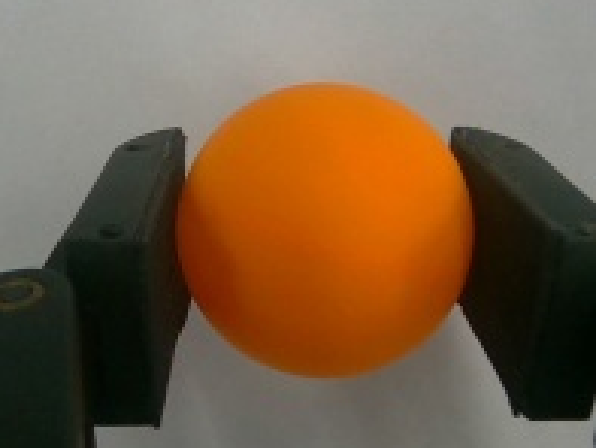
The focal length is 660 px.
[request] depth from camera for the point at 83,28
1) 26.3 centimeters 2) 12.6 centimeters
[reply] 2
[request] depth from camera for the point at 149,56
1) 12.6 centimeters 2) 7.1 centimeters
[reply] 1
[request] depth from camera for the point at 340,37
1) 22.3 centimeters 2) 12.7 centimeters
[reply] 2
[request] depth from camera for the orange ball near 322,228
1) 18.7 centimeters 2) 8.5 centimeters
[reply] 2
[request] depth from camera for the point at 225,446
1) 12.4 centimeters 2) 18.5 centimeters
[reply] 1
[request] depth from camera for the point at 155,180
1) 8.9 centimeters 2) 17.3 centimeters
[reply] 1
